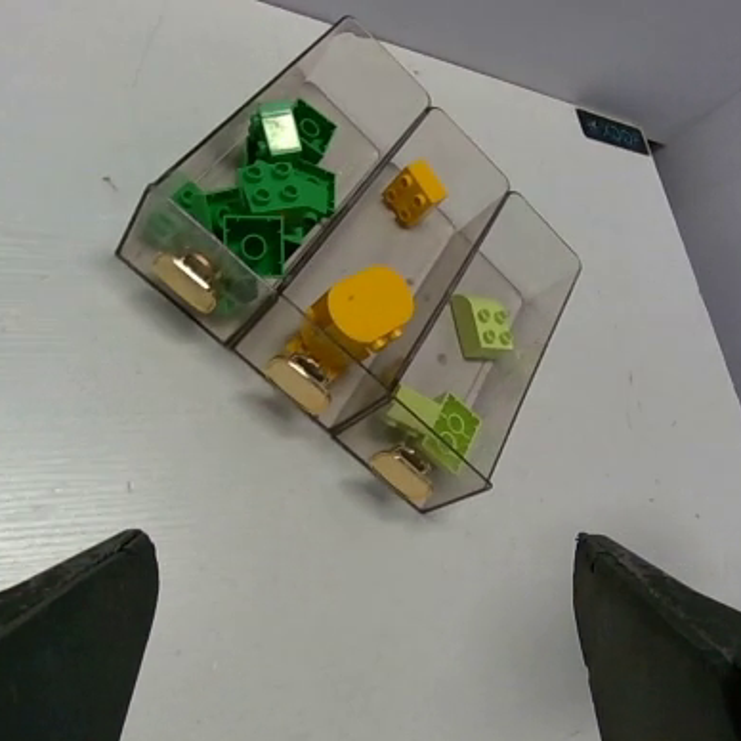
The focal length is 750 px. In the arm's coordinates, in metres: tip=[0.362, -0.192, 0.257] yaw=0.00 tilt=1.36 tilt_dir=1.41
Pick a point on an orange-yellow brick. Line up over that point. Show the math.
Orange-yellow brick: at (417, 190)
Spot straight below the gripper: (66, 686)
Error right in the picture ≈ 0.162 m
Error up in the picture ≈ 0.340 m
Picture right, in the arm's axes = (cos(yaw), sin(yaw)) = (cos(0.00), sin(0.00)) = (1.000, 0.000)
Picture up, in the arm's axes = (-sin(yaw), cos(yaw)) = (0.000, 1.000)
Move = error right × picture right + error up × picture up = 0.162 × (1.000, 0.000) + 0.340 × (0.000, 1.000) = (0.162, 0.340) m
Target = tip + move = (0.362, -0.192) + (0.162, 0.340) = (0.524, 0.148) m
Length of the move = √(0.162² + 0.340²) = 0.377 m
Lined up before the move (within 0.02 m)? 0.377 ≥ 0.02, so no
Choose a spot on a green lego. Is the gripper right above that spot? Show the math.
Green lego: at (482, 319)
Spot straight below the gripper: (66, 686)
Error right in the picture ≈ 0.226 m
Error up in the picture ≈ 0.264 m
Picture right, in the arm's axes = (cos(yaw), sin(yaw)) = (cos(0.00), sin(0.00)) = (1.000, 0.000)
Picture up, in the arm's axes = (-sin(yaw), cos(yaw)) = (0.000, 1.000)
Move = error right × picture right + error up × picture up = 0.226 × (1.000, 0.000) + 0.264 × (0.000, 1.000) = (0.226, 0.264) m
Target = tip + move = (0.362, -0.192) + (0.226, 0.264) = (0.588, 0.072) m
Length of the move = √(0.226² + 0.264²) = 0.348 m
Lined up (within 0.02 m)? 0.348 ≥ 0.02, so no
